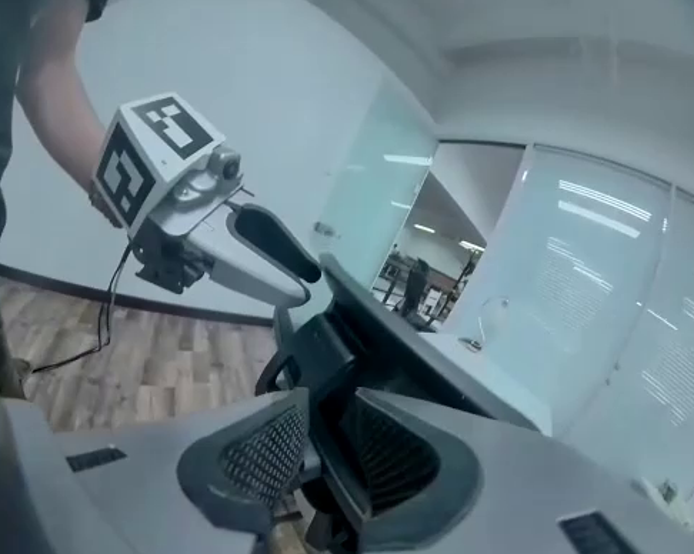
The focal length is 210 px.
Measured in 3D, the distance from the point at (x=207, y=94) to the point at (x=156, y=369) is 161 centimeters.
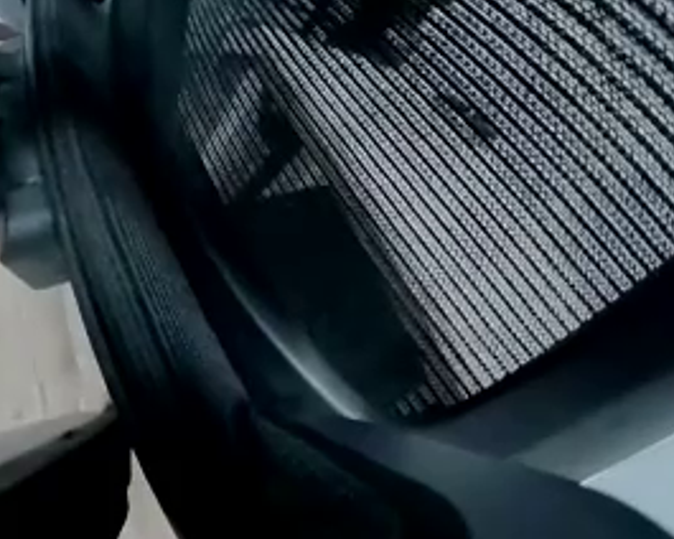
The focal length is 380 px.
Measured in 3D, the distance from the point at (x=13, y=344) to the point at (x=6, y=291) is 14 centimeters.
